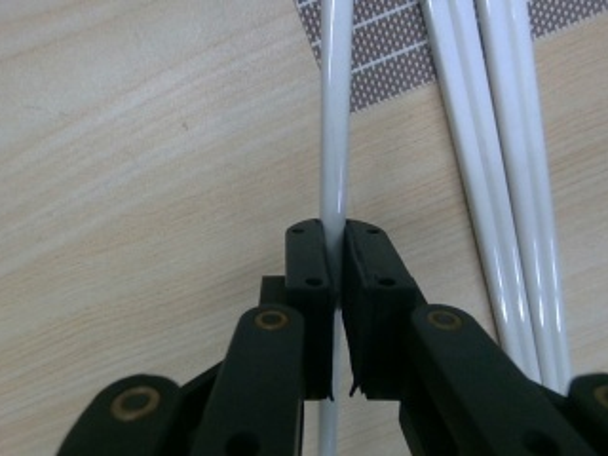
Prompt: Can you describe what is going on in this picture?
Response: A black two-fingered gripper is holding a thin white stick upright in the view, above a light wood-grain surface. More white sticks lie side by side to the right. Part of a woven mat with pale lines shows at the top.

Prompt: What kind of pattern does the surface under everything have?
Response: A light wood grain

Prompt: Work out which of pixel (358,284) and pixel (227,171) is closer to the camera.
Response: pixel (358,284)

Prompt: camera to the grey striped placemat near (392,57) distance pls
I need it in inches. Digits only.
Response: 5.3

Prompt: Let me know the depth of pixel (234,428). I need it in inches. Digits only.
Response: 2.0

